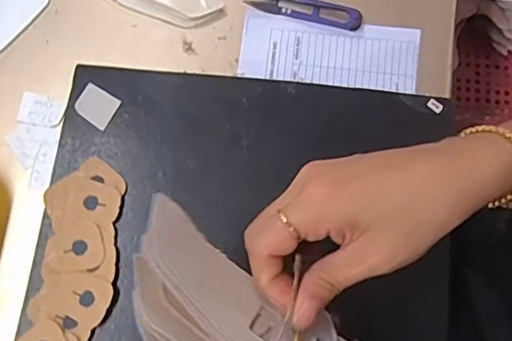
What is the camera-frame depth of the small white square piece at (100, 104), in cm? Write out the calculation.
Opposite edges: (79, 95), (113, 117)
Actual size parallel to the image plane ≈ 3.2 cm
Size in the image = √((113 - 79)² + (117 - 95)²) = 40 px
Focal length ≈ 530 px
Distance from the camera = focal length · actual size / size in the image = 530 · 3.2 / 40 = 42.4 cm
